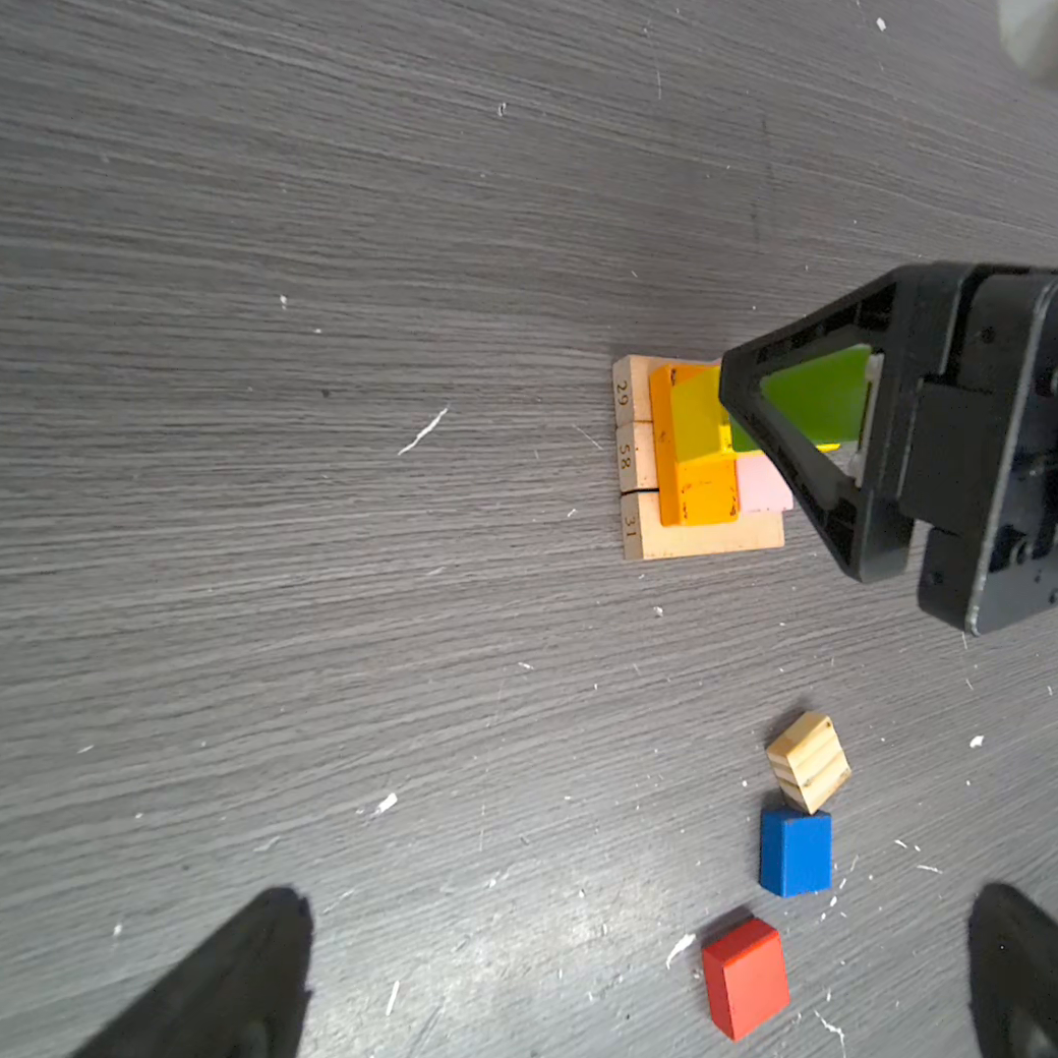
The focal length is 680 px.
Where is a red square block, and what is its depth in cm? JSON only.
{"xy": [745, 976], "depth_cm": 27.4}
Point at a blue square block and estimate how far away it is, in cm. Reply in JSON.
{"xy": [792, 831], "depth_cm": 29.3}
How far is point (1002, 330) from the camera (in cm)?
12.5
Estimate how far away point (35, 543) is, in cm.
18.2
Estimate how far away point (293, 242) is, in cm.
22.1
